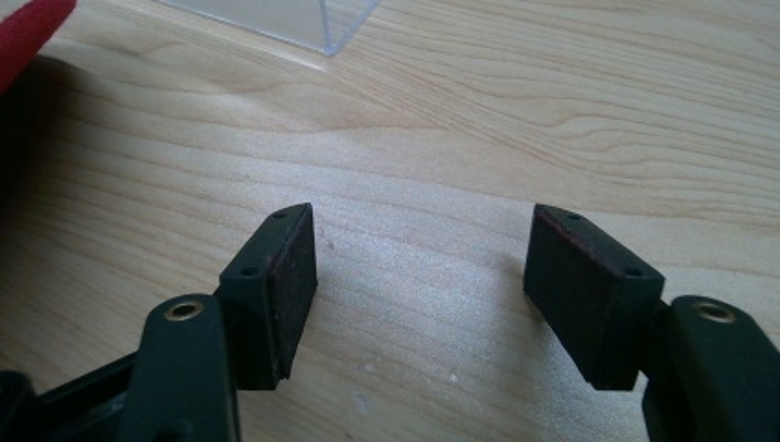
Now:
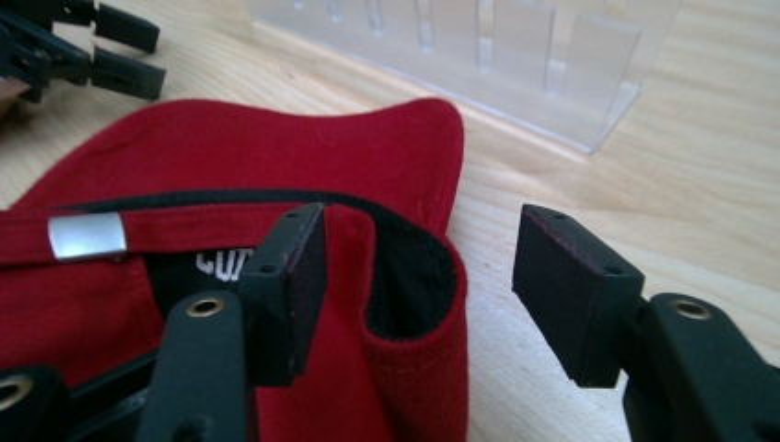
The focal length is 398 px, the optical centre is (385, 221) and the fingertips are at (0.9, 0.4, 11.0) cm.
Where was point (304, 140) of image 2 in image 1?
out of view
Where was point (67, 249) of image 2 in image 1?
out of view
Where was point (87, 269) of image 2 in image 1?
out of view
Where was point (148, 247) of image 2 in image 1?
out of view
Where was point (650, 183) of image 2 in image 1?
[401, 85]
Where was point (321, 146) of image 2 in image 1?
out of view
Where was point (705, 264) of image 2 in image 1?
[461, 182]
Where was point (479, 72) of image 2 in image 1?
out of view
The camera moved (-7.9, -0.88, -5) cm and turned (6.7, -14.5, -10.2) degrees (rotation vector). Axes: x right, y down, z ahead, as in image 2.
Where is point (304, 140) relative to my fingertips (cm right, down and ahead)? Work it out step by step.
Same point in image 1: out of view, so can't triangulate
Depth ≈ 22.1 cm
Right of the camera = (x − centre x) × depth ÷ focal length = (304 − 385) × 22.1 ÷ 398 = -4.5 cm
Down from the camera = (y − centre y) × depth ÷ focal length = (140 − 221) × 22.1 ÷ 398 = -4.5 cm
From the fingertips = (right, down, depth) − fingertips = (-4.5, -4.5, 22.1) − (0.9, 0.4, 11.0) = (-5.4, -4.9, 11.1) cm
Would the fingertips close on that exact spot? no
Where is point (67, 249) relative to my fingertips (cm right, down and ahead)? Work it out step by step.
Same point in image 1: out of view, so can't triangulate
Depth ≈ 14.5 cm
Right of the camera = (x − centre x) × depth ÷ focal length = (67 − 385) × 14.5 ÷ 398 = -11.6 cm
Down from the camera = (y − centre y) × depth ÷ focal length = (249 − 221) × 14.5 ÷ 398 = 1.0 cm
From the fingertips = (right, down, depth) − fingertips = (-11.6, 1.0, 14.5) − (0.9, 0.4, 11.0) = (-12.5, 0.6, 3.5) cm
Would the fingertips close on that exact spot? no
